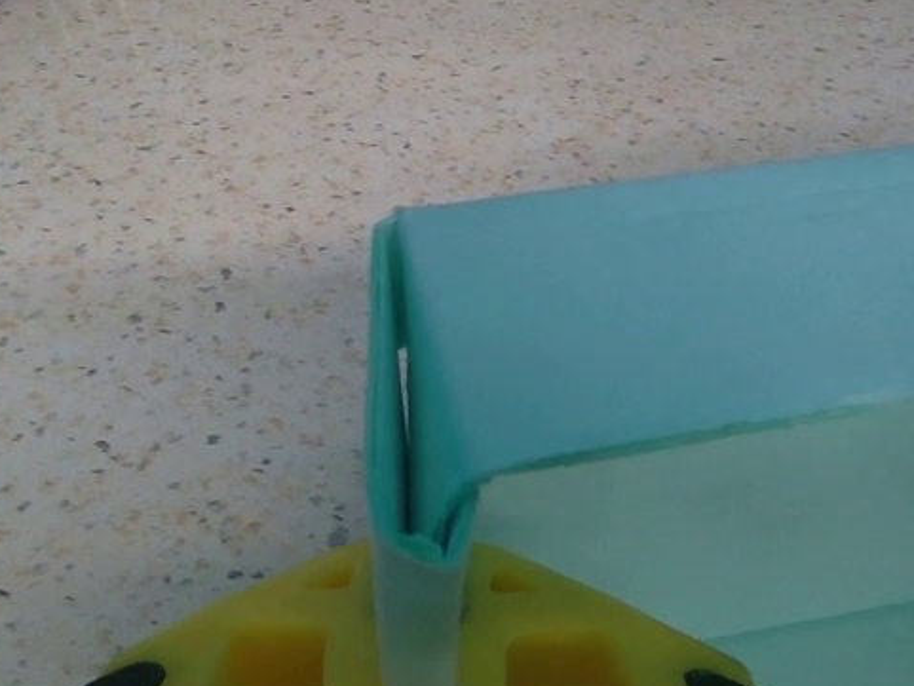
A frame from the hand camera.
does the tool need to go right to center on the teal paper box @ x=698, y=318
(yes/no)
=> yes
